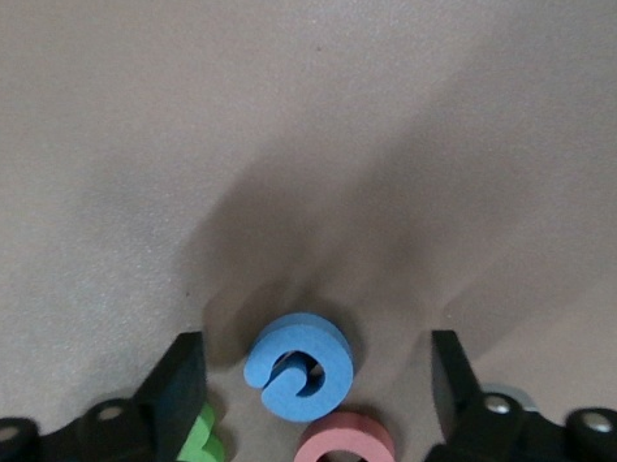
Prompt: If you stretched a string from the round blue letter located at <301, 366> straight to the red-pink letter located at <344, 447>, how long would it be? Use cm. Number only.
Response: 3

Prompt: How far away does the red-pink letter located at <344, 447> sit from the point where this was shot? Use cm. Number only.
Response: 16

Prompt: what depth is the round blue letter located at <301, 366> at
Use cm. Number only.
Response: 16

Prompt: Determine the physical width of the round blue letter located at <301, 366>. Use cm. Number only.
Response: 3

